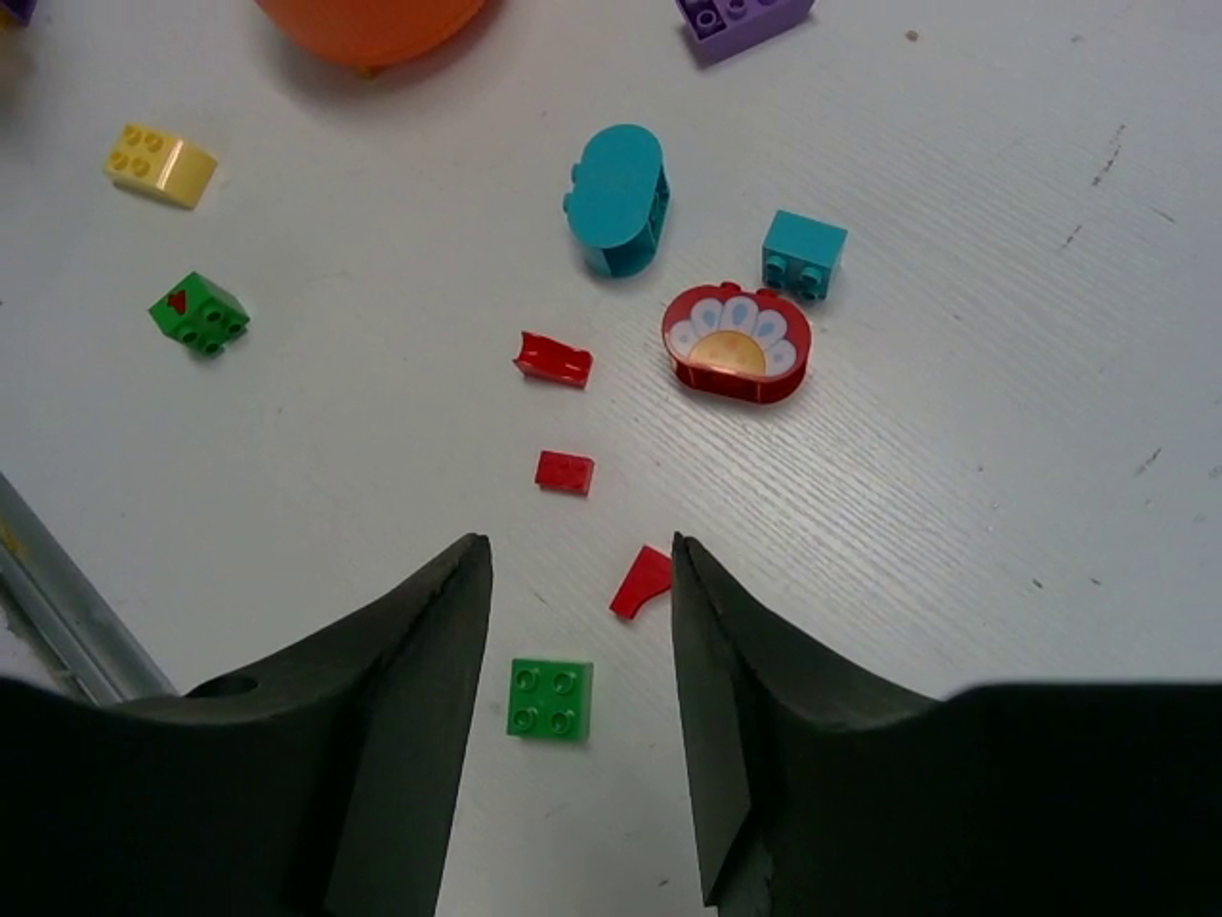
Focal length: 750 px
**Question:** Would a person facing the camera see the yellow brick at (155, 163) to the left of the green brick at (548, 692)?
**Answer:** no

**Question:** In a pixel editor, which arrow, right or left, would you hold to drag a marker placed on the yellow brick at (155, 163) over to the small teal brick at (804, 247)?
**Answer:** right

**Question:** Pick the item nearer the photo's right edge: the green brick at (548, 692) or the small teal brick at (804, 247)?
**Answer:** the small teal brick

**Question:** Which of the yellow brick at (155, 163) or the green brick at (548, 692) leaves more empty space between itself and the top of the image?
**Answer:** the green brick

